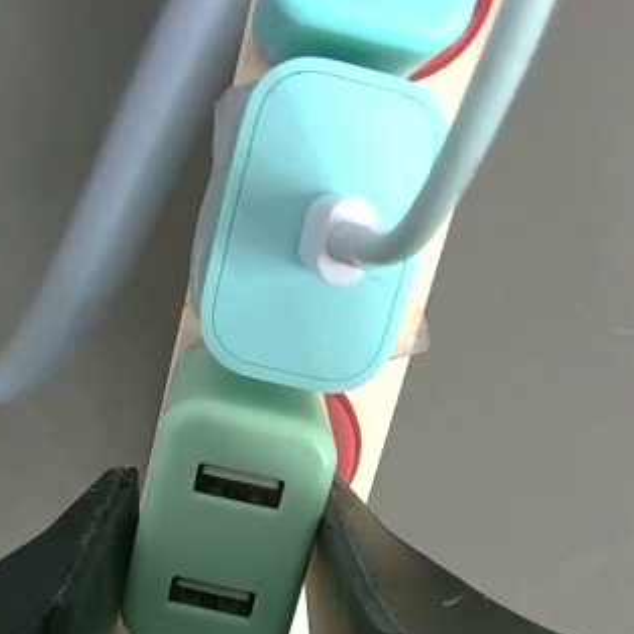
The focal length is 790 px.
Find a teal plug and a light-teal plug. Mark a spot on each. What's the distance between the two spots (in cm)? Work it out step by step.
Teal plug: at (241, 459), depth ~ 11.1 cm
Light-teal plug: at (336, 146), depth ~ 9.8 cm
Difference across the image ~ 4.2 cm
Depth difference = 11.1 - 9.8 = 1.3 cm
Total distance = sqrt(difference across the image**2 + depth difference**2) = sqrt(4.2**2 + 1.3**2) = 4.4 cm
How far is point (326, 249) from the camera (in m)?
0.098
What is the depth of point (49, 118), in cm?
16.3
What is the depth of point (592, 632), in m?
0.229
